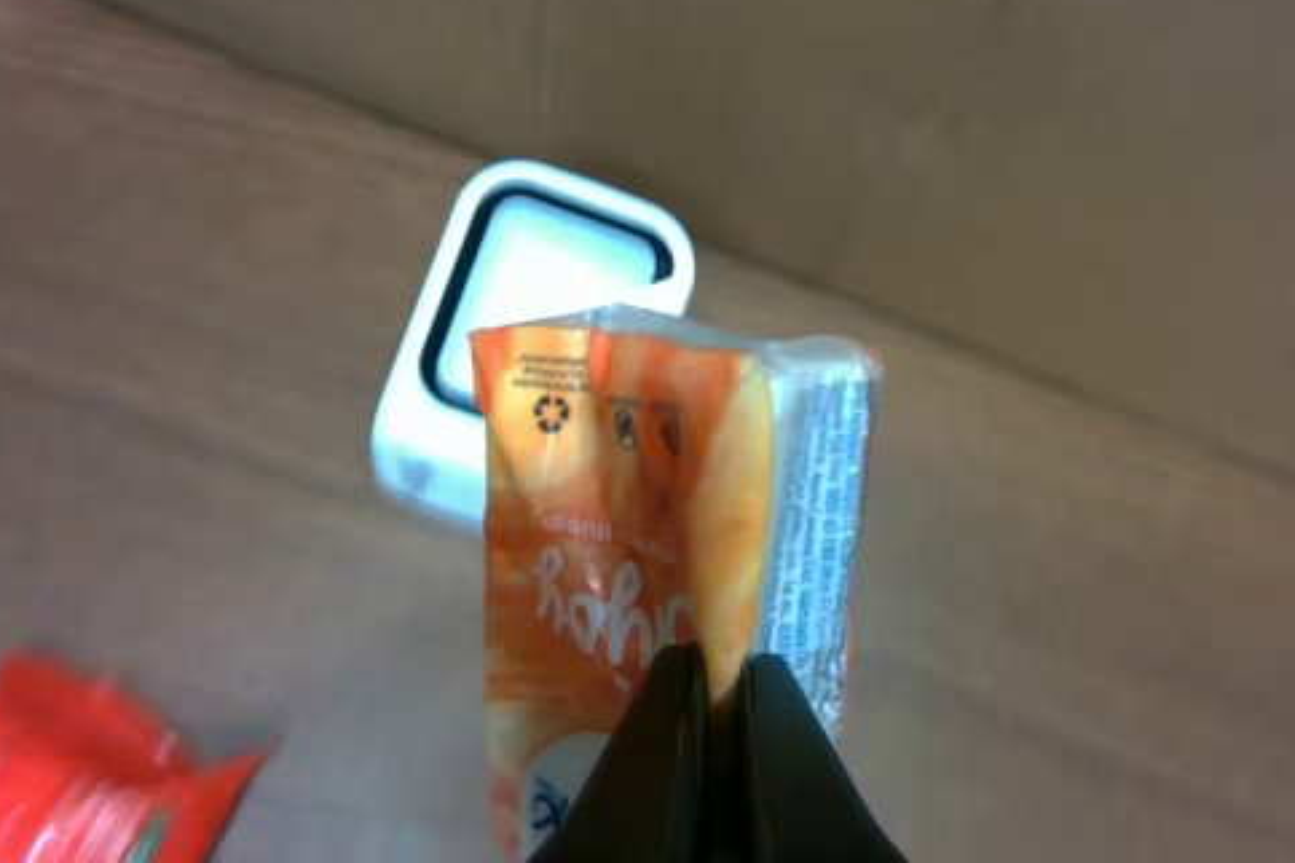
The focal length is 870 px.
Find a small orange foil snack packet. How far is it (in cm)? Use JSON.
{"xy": [676, 430], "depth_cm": 9.2}
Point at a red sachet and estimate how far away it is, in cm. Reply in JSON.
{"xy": [71, 783], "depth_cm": 27.5}
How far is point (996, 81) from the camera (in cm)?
29.3
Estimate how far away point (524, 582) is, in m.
0.105
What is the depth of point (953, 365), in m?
0.426
